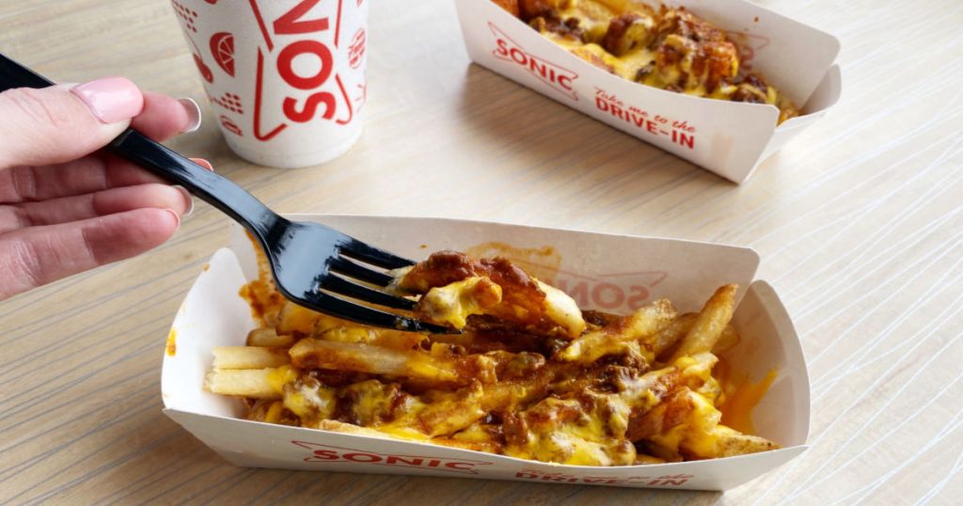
Calculate the distance from the cardboard food boat at (556,264) to the spot at pixel (774,247).
(a) 0.096 m
(b) 0.212 m
(c) 0.143 m
(d) 0.065 m
(a)
Could you tell me how far apart the spot at pixel (909,294) and the spot at pixel (772,211) really are?
(a) 0.056 m
(b) 0.032 m
(a)
Distance of the cardboard food boat at (556,264) from the lens?
(a) 0.195 m
(b) 0.609 m
(c) 0.344 m
(c)
